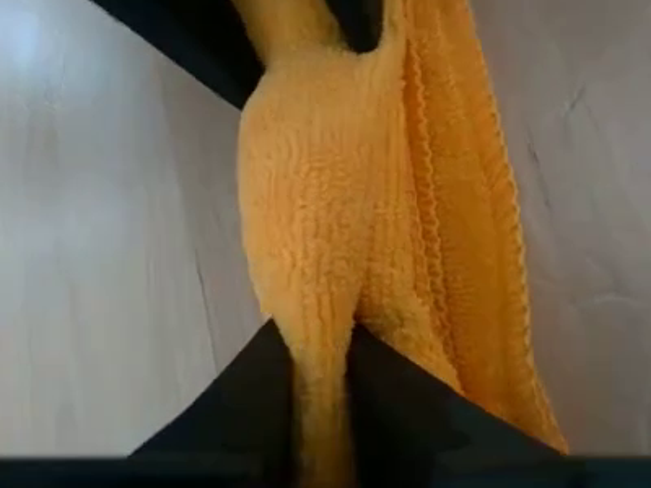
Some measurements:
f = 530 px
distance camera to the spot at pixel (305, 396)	0.079 m.
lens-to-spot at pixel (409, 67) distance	0.103 m.
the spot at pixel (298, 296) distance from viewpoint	0.084 m.
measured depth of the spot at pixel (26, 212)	0.154 m.
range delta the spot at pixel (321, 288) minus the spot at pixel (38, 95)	-0.073 m.
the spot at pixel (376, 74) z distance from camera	0.099 m.
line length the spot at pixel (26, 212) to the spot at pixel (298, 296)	0.114 m.
